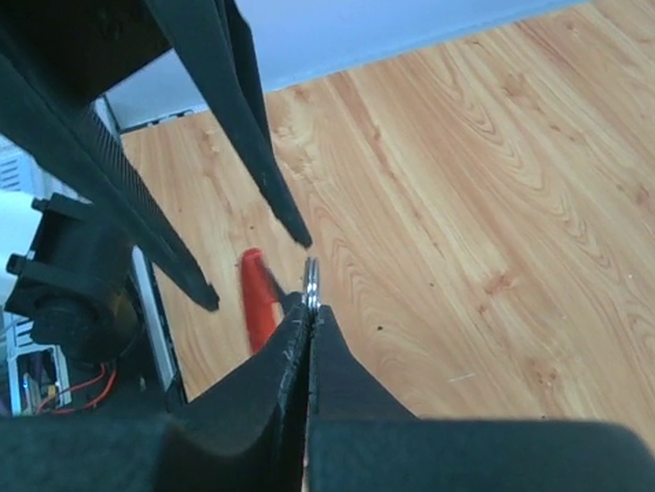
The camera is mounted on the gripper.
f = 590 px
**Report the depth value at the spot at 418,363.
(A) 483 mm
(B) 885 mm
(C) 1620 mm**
(A) 483 mm

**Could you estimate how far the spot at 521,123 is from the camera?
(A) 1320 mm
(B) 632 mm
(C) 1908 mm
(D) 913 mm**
(B) 632 mm

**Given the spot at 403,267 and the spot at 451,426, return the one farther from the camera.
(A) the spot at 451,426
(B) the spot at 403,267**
(B) the spot at 403,267

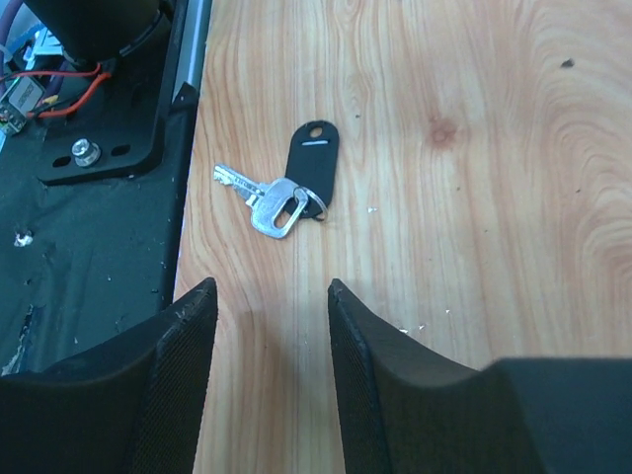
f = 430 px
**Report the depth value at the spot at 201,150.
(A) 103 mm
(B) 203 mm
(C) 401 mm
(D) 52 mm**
(B) 203 mm

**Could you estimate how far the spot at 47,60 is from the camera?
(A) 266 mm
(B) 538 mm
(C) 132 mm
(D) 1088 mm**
(A) 266 mm

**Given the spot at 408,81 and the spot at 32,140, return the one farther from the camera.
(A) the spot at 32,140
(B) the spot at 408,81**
(A) the spot at 32,140

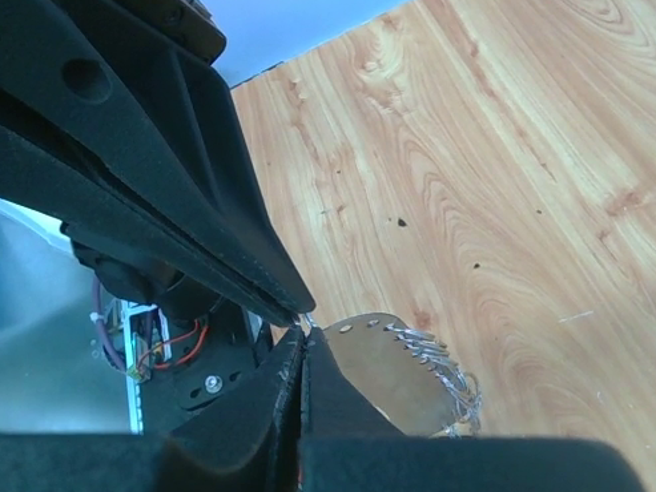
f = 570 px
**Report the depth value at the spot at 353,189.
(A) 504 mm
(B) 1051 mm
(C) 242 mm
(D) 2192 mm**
(A) 504 mm

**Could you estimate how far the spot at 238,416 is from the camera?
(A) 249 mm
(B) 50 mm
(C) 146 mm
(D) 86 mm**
(D) 86 mm

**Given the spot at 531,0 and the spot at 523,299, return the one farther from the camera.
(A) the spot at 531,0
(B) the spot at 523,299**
(A) the spot at 531,0

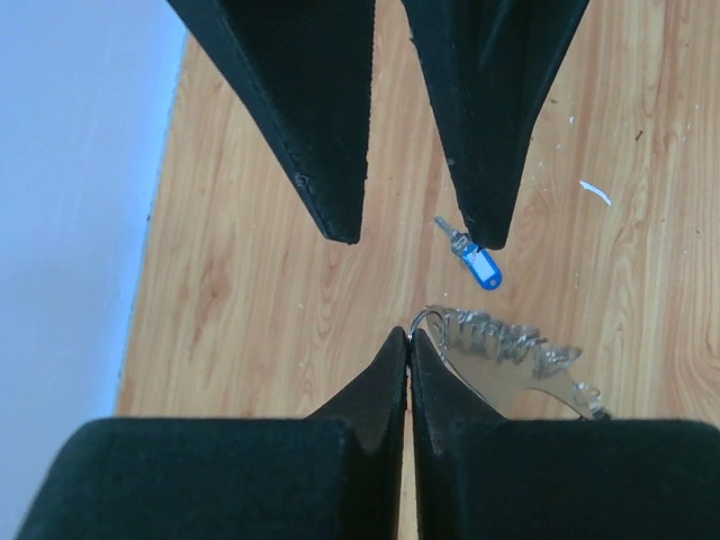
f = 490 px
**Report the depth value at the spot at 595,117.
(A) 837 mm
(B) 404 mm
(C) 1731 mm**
(B) 404 mm

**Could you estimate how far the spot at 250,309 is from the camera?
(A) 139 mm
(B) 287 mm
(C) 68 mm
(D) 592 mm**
(D) 592 mm

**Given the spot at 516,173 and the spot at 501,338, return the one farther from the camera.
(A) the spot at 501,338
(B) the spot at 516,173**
(A) the spot at 501,338

